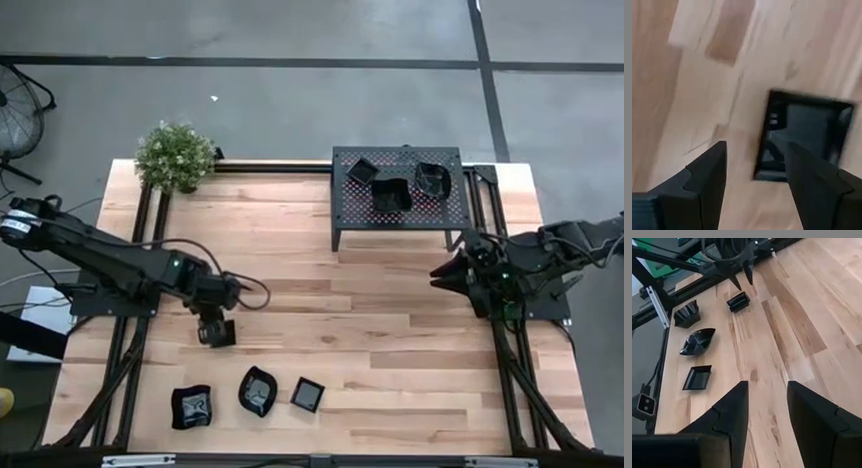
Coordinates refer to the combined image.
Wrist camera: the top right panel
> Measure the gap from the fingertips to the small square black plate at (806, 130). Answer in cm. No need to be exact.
6 cm
